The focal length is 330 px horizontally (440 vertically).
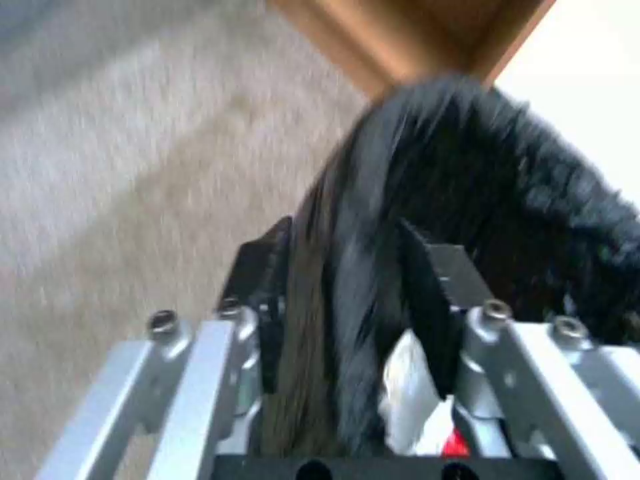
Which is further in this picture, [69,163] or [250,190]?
[250,190]

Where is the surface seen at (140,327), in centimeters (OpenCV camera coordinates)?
(-16.9, 5.8, 30.1)

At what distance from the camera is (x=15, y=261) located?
28.1 centimetres

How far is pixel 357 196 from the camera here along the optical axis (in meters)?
0.118

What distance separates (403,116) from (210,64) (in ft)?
1.391

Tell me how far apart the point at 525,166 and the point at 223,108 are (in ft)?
1.262

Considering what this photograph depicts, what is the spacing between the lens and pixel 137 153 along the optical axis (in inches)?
14.58

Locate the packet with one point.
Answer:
(414, 393)

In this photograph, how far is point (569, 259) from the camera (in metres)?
0.195

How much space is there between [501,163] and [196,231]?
0.992 ft

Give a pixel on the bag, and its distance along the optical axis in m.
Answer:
(467, 201), 0.195 m

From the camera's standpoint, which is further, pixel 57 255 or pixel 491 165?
pixel 57 255

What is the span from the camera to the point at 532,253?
0.204 m

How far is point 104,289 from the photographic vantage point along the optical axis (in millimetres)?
302

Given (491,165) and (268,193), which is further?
(268,193)

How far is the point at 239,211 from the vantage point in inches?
15.73

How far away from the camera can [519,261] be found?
8.18 inches

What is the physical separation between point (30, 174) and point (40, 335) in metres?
0.126

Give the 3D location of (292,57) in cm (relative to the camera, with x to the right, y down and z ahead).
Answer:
(-5.2, -24.4, 56.9)
